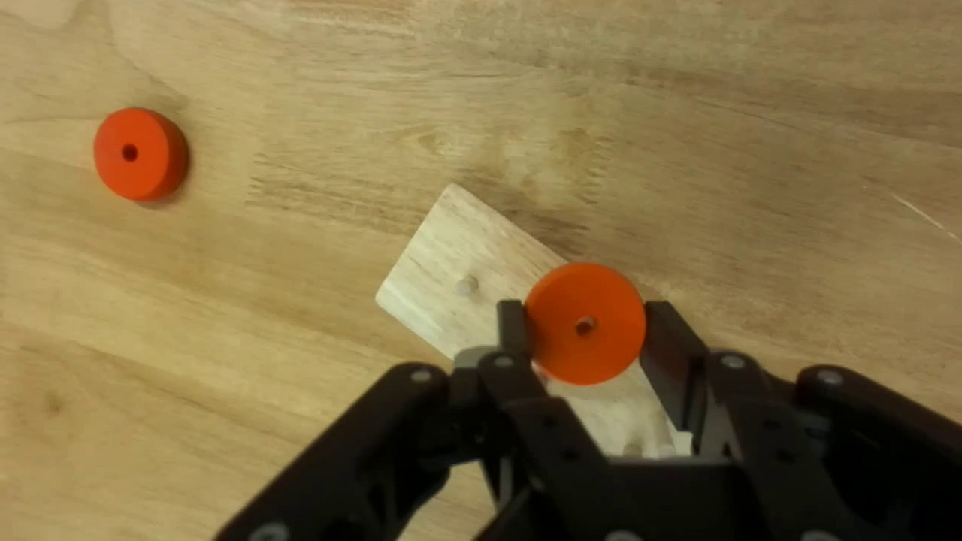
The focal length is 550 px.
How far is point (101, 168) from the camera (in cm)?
22.6
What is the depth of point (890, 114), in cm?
18.0
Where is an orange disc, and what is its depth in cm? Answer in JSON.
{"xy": [585, 349], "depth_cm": 16.5}
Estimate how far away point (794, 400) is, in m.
0.118
